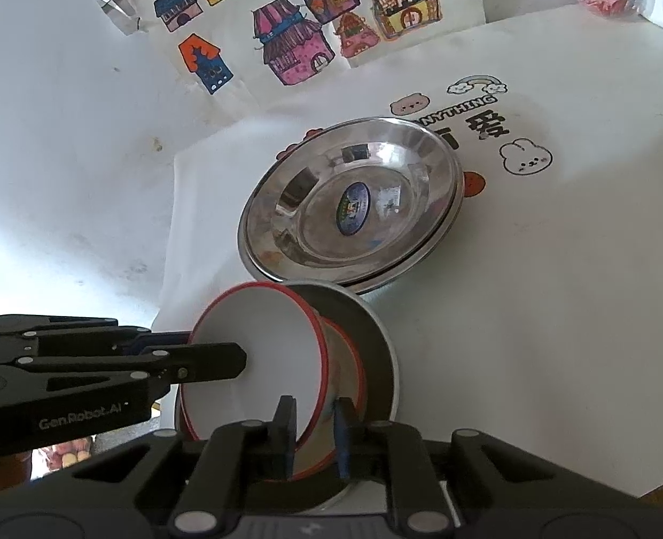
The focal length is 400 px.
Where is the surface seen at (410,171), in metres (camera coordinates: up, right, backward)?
(0.072, 0.057, -0.282)

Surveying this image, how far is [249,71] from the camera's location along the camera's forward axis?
1.411ft

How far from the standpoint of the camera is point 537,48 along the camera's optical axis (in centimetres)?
34.1

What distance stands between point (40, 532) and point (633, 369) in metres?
0.238

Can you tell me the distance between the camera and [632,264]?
189 mm

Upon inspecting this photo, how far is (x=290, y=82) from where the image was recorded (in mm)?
451

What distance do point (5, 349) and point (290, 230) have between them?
212 mm

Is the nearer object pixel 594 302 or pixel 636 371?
pixel 636 371

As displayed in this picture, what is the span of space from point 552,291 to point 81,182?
0.577 metres

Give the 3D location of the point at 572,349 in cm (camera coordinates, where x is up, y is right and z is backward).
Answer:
(-3.9, 13.0, -18.2)

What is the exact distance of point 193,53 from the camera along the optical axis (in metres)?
0.396

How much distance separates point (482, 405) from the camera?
7.37 inches

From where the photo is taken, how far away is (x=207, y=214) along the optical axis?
15.05 inches

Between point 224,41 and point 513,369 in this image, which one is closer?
point 513,369

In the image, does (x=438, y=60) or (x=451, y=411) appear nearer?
(x=451, y=411)

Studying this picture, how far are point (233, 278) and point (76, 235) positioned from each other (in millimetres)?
421

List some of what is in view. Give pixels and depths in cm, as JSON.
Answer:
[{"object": "white red-rimmed bowl", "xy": [255, 362], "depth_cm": 17.6}, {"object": "small steel plate", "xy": [377, 357], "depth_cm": 16.5}]

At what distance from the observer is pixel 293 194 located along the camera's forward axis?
31.4 cm
